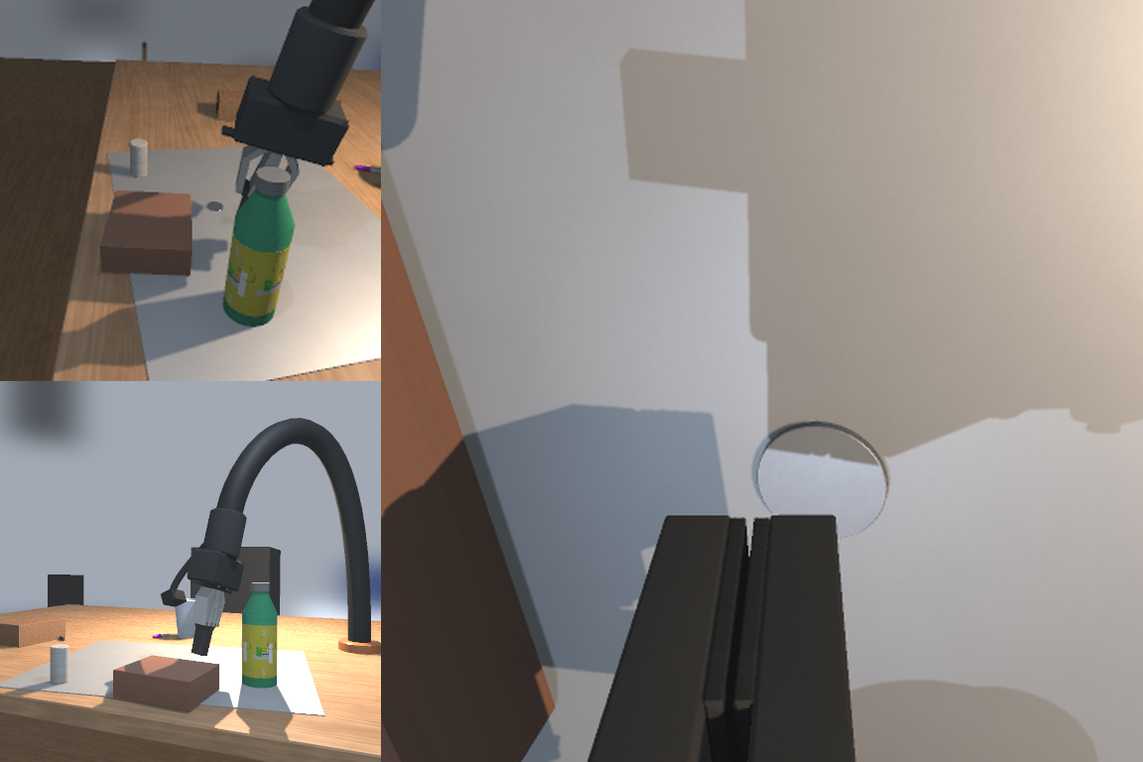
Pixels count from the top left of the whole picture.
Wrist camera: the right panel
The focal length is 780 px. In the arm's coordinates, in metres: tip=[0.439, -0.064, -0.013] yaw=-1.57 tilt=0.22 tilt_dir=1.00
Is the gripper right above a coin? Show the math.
Coin: at (823, 476)
Where the gripper would land: (805, 455)
Error right in the image ≈ 0.004 m
Error up in the image ≈ -0.004 m
Image right, in the arm's axes = (cos(yaw), sin(yaw)) = (cos(-1.57), sin(-1.57)) = (0.001, -1.000)
Image up, in the arm's axes = (-sin(yaw), cos(yaw)) = (1.000, 0.001)
Move = error right × image right + error up × image up = 0.004 × (0.001, -1.000) + (-0.004) × (1.000, 0.001) = (-0.004, -0.004) m
Goal = tip + move = (0.439, -0.064) + (-0.004, -0.004) = (0.435, -0.068) m
Length of the move = √((-0.004)² + (-0.004)²) = 0.006 m
Lined up (within 0.02 m)? 0.006 < 0.02, so yes
